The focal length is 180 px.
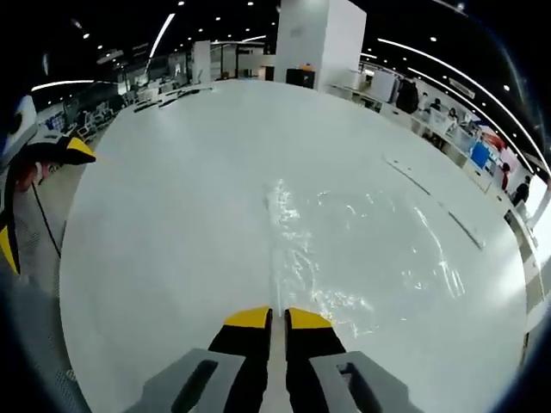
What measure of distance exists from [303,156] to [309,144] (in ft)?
0.186

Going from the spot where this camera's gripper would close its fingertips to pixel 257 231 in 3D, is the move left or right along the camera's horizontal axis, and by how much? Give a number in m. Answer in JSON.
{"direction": "left", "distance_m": 0.028}

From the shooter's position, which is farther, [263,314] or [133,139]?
[133,139]

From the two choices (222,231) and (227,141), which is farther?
(227,141)

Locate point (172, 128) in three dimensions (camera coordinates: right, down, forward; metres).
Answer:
(-0.249, -0.224, 0.344)

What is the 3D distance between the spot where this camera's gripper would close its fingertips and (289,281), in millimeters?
14

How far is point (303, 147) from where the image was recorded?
297 mm

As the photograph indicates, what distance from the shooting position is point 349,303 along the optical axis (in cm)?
12.9

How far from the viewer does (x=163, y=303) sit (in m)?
0.113

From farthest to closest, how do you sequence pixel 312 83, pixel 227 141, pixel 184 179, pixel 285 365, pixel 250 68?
1. pixel 250 68
2. pixel 312 83
3. pixel 227 141
4. pixel 184 179
5. pixel 285 365

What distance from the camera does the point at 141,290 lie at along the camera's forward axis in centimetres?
11.6

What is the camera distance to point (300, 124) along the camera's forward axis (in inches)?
15.12

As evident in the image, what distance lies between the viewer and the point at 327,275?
14.5 cm

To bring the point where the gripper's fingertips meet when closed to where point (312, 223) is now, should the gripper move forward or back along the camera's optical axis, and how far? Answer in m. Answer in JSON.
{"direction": "forward", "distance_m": 0.055}

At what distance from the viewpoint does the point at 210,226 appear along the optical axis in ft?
0.552

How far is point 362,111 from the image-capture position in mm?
659

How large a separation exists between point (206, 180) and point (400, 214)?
0.264 metres

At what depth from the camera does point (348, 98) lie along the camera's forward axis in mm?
1989

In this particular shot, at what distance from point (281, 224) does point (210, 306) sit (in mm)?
100

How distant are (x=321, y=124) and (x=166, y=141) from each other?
0.367m

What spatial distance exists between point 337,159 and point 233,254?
23.2 centimetres

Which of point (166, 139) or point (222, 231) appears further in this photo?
point (166, 139)

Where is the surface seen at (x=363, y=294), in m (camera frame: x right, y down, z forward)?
(0.075, 0.063, 0.134)

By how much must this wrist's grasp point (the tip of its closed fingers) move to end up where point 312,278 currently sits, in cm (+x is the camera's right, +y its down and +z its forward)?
(1.8, -0.8, 1.5)

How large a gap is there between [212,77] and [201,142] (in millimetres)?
6009

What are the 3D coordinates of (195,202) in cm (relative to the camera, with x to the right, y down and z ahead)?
(-8.9, -2.1, 18.8)

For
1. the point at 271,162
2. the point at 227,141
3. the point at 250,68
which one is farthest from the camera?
the point at 250,68
